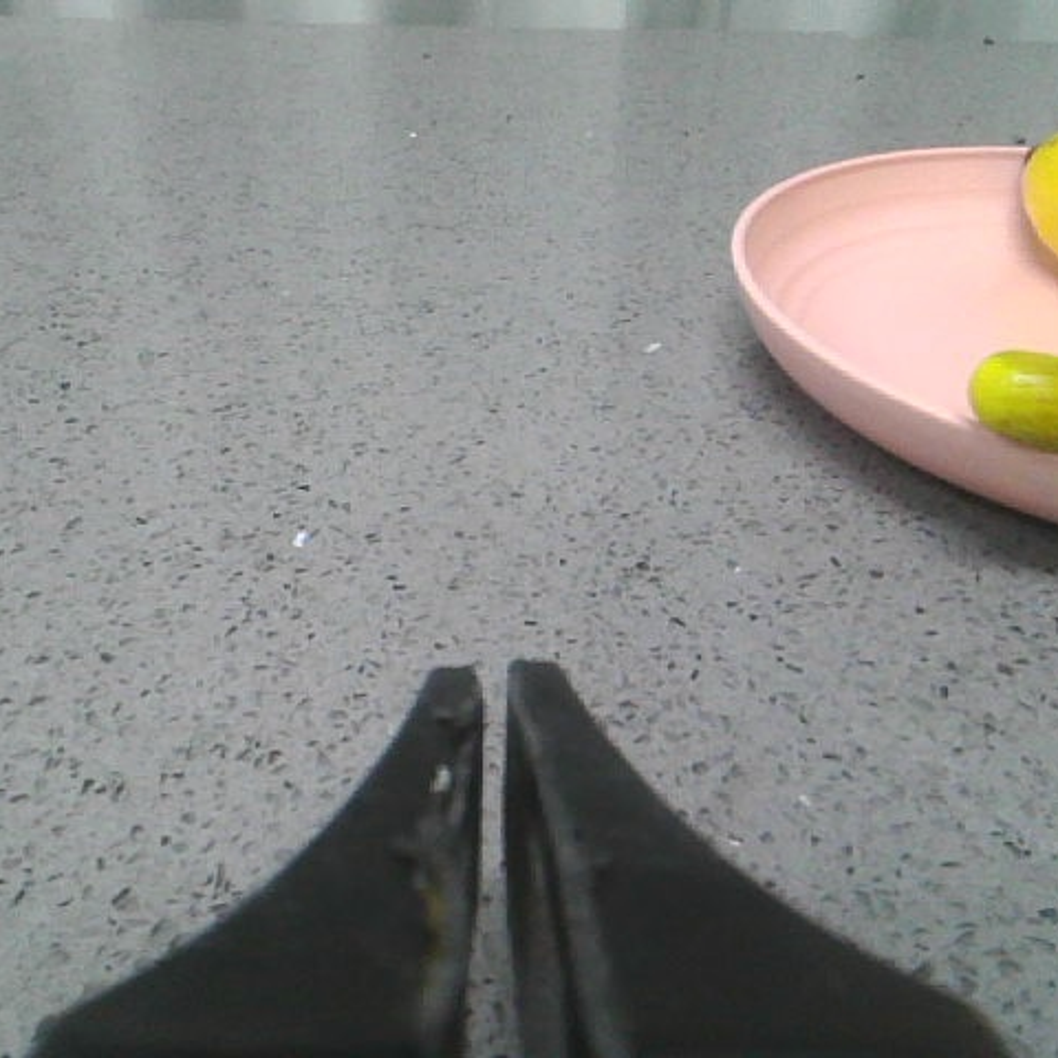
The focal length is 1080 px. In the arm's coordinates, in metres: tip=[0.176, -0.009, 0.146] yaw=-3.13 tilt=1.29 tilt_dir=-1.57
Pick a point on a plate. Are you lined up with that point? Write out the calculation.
Plate: at (889, 270)
Where the gripper would land if lowered vertically: (462, 998)
Gap right in the picture ≈ 0.122 m
Gap up in the picture ≈ 0.226 m
Picture right, in the arm's axes = (cos(yaw), sin(yaw)) = (cos(-3.13), sin(-3.13)) = (-1.000, -0.012)
Picture up, in the arm's axes = (-sin(yaw), cos(yaw)) = (0.012, -1.000)
Move = gap right * picture right + gap up * picture up = 0.122 * (-1.000, -0.012) + 0.226 * (0.012, -1.000) = (-0.119, -0.227) m
Goal = tip + move = (0.176, -0.009) + (-0.119, -0.227) = (0.057, -0.236) m
Distance to move = sqrt((-0.119)^2 + (-0.227)^2) = 0.256 m
Lined up (within 0.02 m)? 0.256 >= 0.02, so no
